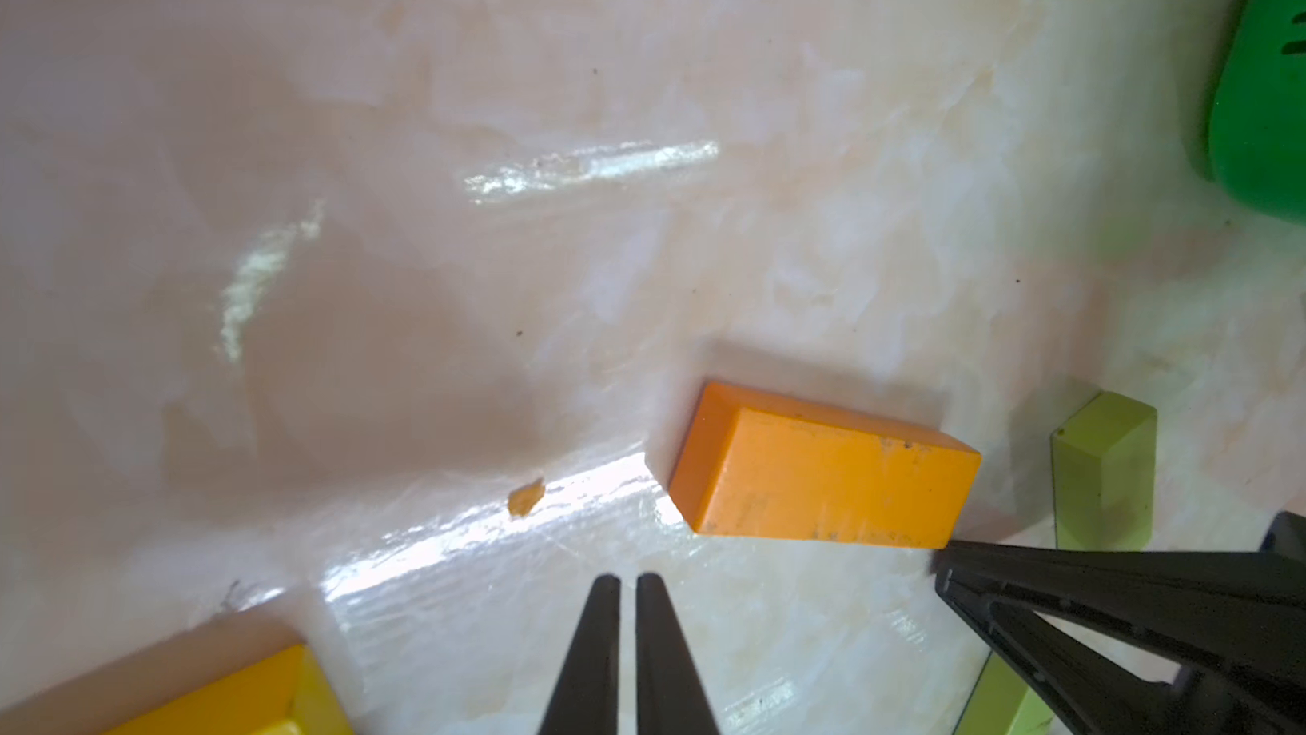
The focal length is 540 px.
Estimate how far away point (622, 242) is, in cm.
10.6
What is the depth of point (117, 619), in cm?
8.8
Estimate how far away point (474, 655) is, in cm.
11.6
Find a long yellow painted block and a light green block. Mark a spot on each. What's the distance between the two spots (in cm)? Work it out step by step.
Long yellow painted block: at (260, 726), depth ≈ 8.7 cm
Light green block: at (1107, 439), depth ≈ 17.4 cm
Gap across the image ≈ 21.6 cm
Depth gap = 17.4 − 8.7 = 8.7 cm
Distance = √(gap across the image² + depth gap²) = √(21.6² + 8.7²) = 23.3 cm
